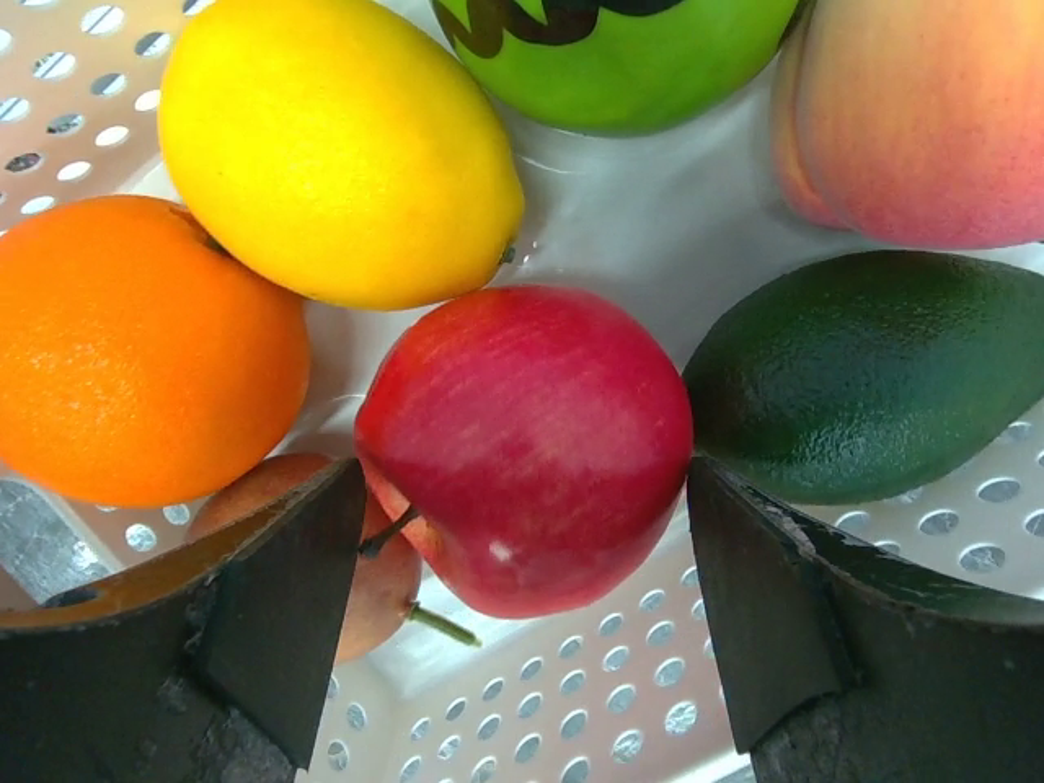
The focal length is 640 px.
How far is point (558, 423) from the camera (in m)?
0.126
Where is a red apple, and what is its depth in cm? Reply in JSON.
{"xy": [524, 416], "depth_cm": 12.6}
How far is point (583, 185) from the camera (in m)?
0.183
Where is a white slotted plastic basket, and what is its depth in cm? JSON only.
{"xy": [672, 224], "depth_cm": 18.4}
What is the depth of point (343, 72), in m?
0.121
